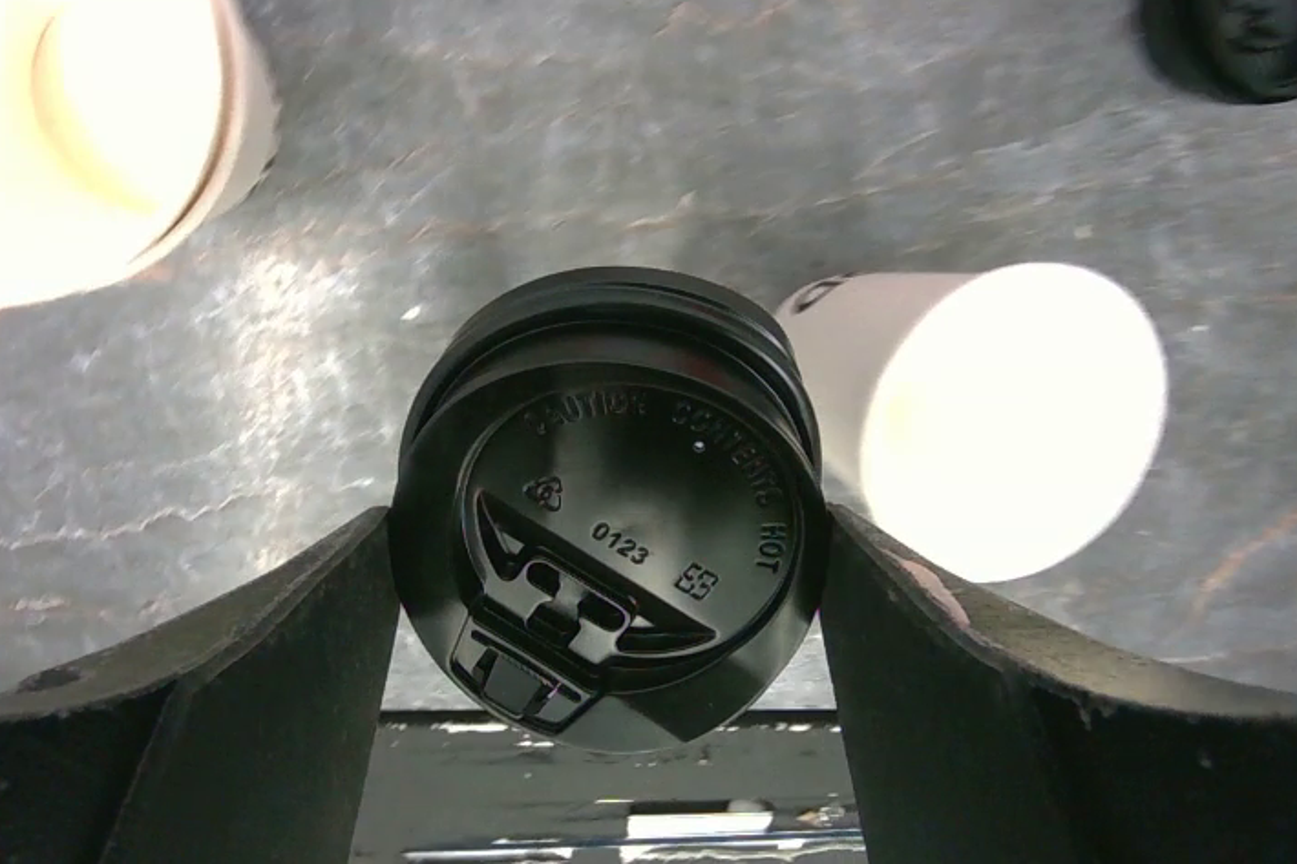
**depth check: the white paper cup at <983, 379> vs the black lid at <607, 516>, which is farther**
The white paper cup

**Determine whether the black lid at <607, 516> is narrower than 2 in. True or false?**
False

